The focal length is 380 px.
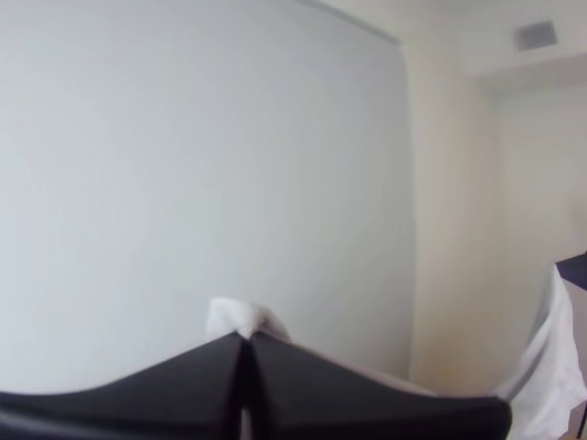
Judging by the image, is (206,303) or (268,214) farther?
(268,214)

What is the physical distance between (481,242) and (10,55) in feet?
6.291

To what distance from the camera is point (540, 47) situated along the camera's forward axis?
1410 mm

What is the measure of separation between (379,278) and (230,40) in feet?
2.765

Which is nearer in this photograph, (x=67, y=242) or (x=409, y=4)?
(x=67, y=242)

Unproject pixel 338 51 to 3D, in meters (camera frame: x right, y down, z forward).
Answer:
(0.156, -0.546, 1.147)

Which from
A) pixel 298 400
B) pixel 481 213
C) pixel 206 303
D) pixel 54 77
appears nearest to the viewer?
pixel 298 400

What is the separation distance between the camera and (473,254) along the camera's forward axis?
163.2 centimetres

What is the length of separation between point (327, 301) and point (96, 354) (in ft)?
2.093

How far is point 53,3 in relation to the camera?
2.107 ft

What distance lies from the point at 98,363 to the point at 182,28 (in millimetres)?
815

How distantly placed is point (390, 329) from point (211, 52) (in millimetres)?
1027

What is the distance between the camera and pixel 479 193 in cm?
169.0

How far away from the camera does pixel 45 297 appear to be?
0.636 metres

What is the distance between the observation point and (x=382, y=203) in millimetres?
1231

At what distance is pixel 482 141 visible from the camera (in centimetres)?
175.5

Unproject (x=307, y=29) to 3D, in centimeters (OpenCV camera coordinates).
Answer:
(5.7, -58.9, 107.5)

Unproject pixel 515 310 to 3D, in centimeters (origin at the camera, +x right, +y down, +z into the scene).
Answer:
(130.6, 49.3, 189.6)

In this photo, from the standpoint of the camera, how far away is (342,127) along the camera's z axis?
113.4cm

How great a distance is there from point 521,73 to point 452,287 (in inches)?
44.90

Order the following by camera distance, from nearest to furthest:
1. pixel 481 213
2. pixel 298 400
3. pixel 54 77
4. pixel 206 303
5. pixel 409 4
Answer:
pixel 298 400 → pixel 54 77 → pixel 206 303 → pixel 409 4 → pixel 481 213

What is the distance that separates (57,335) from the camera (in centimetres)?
64.4

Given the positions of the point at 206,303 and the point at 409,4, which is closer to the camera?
the point at 206,303
